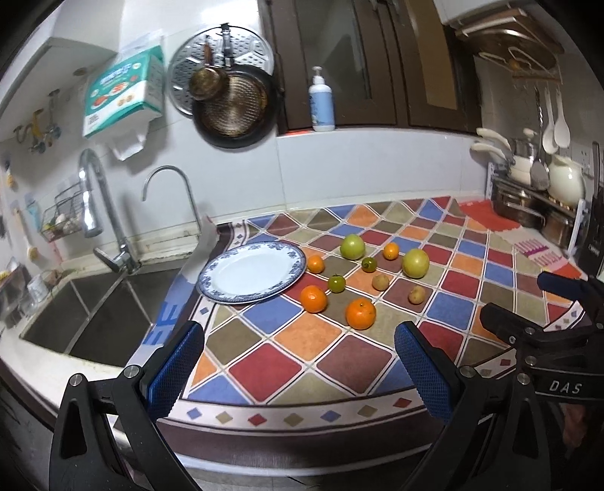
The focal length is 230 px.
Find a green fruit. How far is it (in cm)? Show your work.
Position in the image: (353, 246)
Edges: (352, 234), (352, 260)
Apparent size = 260 - 234 = 26 px
Real size ≈ 4.9 cm
Distance from the camera = focal length * real size / apparent size = 230 * 4.9 / 26 = 43.3 cm
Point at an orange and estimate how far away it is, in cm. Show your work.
Position in the image: (361, 312)
Edges: (345, 314), (376, 314)
Apparent size = 376 - 345 = 31 px
Real size ≈ 4.1 cm
Distance from the camera = focal length * real size / apparent size = 230 * 4.1 / 31 = 30.4 cm
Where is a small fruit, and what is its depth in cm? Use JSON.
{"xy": [336, 283], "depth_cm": 36.3}
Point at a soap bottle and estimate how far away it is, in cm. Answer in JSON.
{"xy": [319, 93], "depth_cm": 49.1}
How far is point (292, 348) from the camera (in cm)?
28.5
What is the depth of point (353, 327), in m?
0.292
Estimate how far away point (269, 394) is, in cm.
22.6
